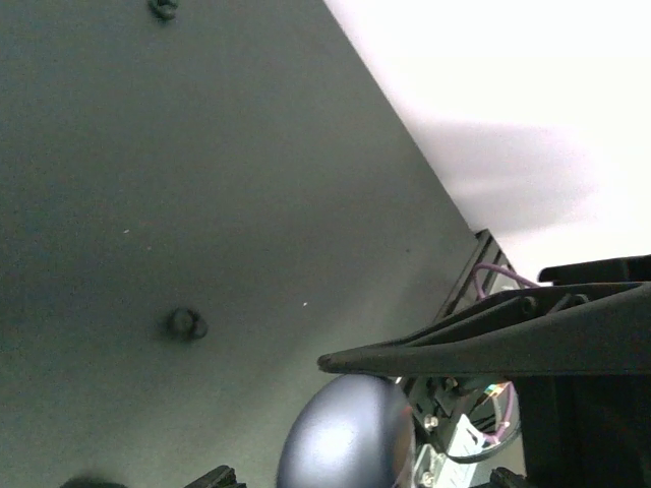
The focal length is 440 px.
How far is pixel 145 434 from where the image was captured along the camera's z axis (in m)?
0.265

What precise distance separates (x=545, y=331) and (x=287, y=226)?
32.1 centimetres

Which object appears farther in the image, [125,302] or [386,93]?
[386,93]

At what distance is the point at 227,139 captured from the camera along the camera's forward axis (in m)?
0.406

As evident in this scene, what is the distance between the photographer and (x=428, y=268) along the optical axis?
549mm

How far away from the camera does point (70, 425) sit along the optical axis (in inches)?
9.60

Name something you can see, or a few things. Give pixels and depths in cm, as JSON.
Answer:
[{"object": "dim bud", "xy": [187, 323], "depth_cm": 30.9}]

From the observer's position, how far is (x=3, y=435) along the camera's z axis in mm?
225

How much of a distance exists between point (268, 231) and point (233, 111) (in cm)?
12.5

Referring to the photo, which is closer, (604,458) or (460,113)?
(604,458)

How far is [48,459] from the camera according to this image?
0.762ft

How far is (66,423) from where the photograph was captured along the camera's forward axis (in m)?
0.243

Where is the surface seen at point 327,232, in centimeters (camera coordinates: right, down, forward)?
(0.2, -1.2, 44.7)

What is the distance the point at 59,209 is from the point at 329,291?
0.726 ft

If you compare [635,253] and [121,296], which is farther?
[635,253]

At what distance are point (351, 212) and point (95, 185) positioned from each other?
0.256 m

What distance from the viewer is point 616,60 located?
0.526 m

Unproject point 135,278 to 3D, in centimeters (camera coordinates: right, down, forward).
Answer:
(-12.3, 2.2, 30.0)
